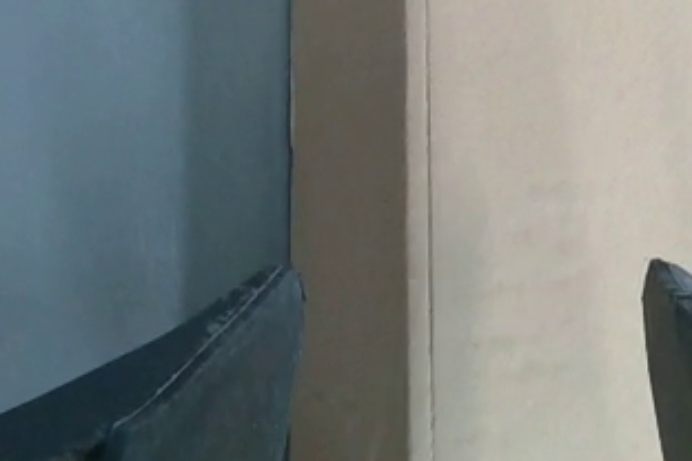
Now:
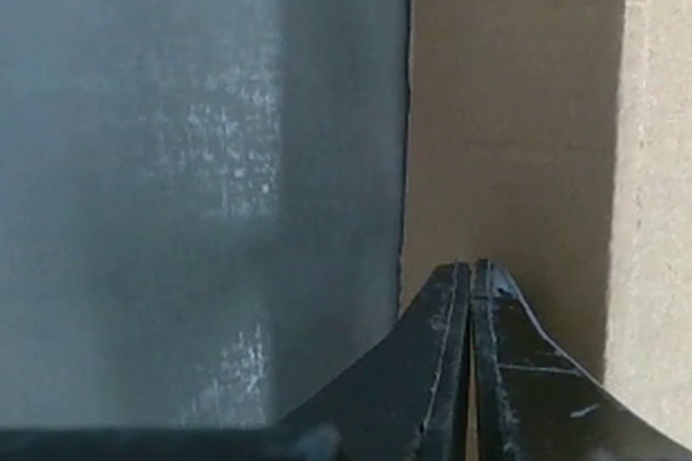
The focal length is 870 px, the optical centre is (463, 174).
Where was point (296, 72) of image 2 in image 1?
[200, 149]
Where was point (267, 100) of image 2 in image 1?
[177, 170]
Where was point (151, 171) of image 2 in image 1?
[87, 223]
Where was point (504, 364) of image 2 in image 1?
on the gripper
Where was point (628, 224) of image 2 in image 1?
[429, 233]
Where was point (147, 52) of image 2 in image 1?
[84, 135]
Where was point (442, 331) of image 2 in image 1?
on the gripper
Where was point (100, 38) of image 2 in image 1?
[49, 126]
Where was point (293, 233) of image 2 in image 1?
[201, 272]
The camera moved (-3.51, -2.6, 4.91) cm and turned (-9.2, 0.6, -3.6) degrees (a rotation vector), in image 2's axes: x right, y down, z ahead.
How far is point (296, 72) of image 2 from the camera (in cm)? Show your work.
Match in image 1: (200, 149)
Lens distortion: small
Corrected for the turn = (200, 149) rotated by (9.2, -0.6, 3.6) degrees = (191, -10)
Shift in x = 191 - 296 = -105 px
Pixels from centre = 191 - 463 = -272 px
Depth = (focal length * move right - pixels from centre * move ahead) / shift = (870 * (-3.51) - (-272) * 4.91) / (-105) = (-3053.7 - (-1335.52)) / (-105) = -1718.18 / (-105) = 16.4 cm
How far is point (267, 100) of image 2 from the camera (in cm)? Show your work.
Match in image 1: (177, 170)
Lens distortion: small
Corrected for the turn = (177, 170) rotated by (9.2, -0.6, 3.6) degrees = (168, 10)
Shift in x = 168 - 267 = -99 px
Pixels from centre = 168 - 463 = -295 px
Depth = (focal length * move right - pixels from centre * move ahead) / shift = (870 * (-3.51) - (-295) * 4.91) / (-99) = (-3053.7 - (-1448.45)) / (-99) = -1605.25 / (-99) = 16.2 cm
